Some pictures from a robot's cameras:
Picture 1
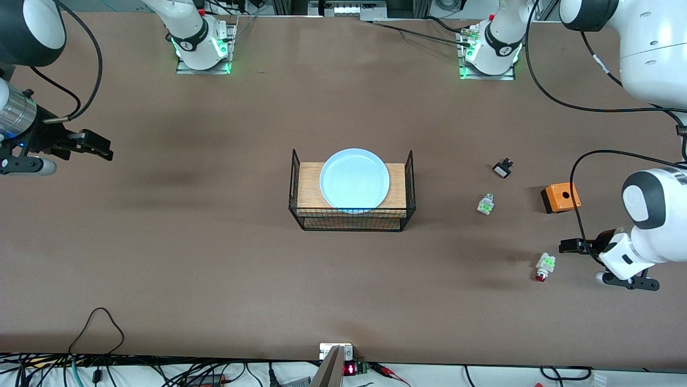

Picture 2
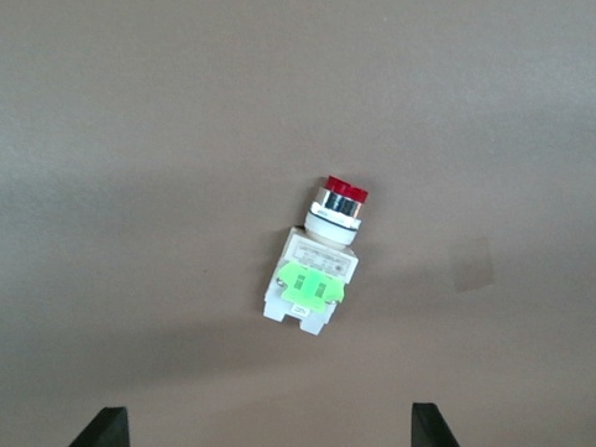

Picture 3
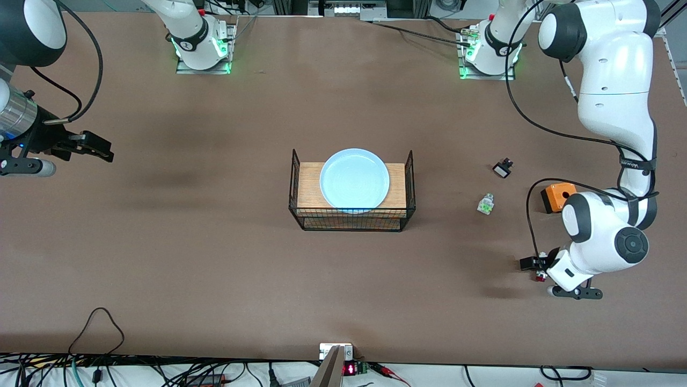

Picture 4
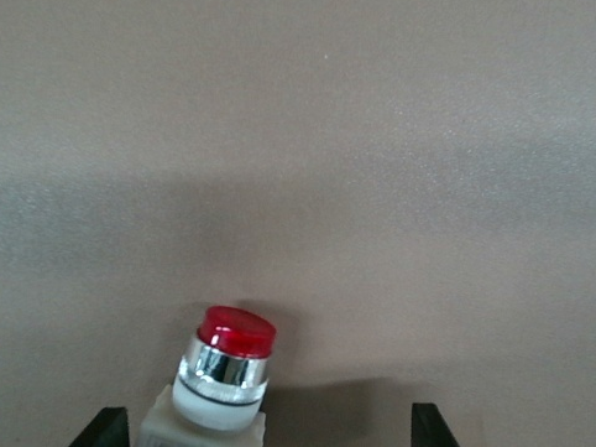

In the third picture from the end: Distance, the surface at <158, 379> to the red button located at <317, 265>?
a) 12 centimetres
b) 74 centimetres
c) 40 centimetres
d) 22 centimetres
a) 12 centimetres
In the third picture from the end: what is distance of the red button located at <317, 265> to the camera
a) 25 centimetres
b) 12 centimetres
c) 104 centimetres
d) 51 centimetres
a) 25 centimetres
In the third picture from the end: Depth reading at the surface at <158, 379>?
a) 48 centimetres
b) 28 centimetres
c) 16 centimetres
b) 28 centimetres
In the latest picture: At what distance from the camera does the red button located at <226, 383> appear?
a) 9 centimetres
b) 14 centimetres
b) 14 centimetres
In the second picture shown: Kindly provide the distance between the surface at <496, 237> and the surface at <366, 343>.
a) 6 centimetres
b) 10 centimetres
b) 10 centimetres
